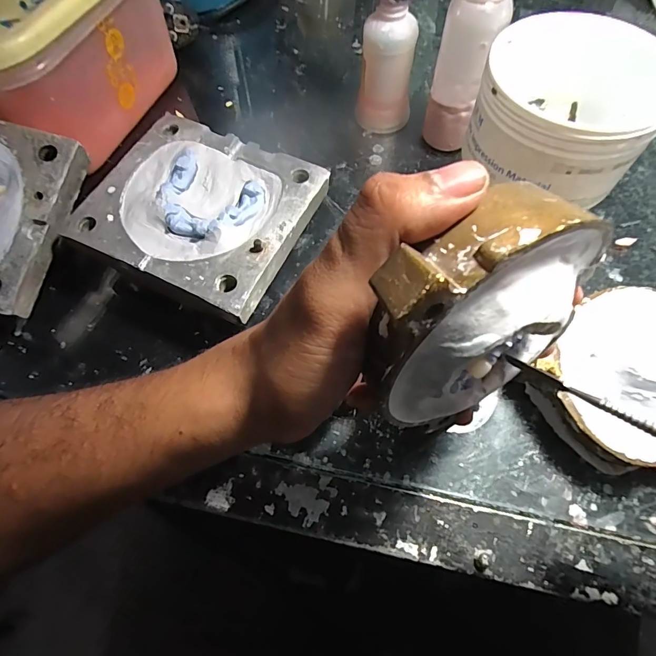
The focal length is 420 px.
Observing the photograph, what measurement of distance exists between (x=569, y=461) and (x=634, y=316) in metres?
0.089

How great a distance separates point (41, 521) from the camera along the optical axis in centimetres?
17.2

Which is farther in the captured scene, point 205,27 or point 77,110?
point 205,27

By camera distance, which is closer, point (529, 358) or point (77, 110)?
point (529, 358)

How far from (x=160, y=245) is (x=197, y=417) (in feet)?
0.436

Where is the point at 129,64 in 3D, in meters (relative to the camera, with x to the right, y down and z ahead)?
(-0.142, -0.189, 0.302)

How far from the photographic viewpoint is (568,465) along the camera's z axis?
230 mm

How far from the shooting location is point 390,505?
22.4 cm

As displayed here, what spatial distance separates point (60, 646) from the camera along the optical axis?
82.6 cm

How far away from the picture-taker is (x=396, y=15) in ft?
0.900

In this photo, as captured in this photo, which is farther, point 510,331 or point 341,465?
point 341,465

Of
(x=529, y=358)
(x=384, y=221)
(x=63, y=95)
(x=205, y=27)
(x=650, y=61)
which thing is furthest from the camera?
(x=205, y=27)

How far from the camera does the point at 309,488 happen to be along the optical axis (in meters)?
0.228

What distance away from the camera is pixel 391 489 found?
227mm

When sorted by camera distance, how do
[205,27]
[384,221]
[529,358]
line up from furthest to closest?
[205,27]
[529,358]
[384,221]

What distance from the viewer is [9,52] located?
0.731 feet

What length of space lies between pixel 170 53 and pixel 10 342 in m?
0.253

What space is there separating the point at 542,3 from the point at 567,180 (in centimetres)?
32.9

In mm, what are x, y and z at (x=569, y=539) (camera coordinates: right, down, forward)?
(124, 109, 216)

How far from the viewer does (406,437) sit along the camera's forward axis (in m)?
0.237

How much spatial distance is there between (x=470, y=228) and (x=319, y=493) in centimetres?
16.5

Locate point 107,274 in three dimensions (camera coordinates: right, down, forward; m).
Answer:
(-0.165, -0.040, 0.316)
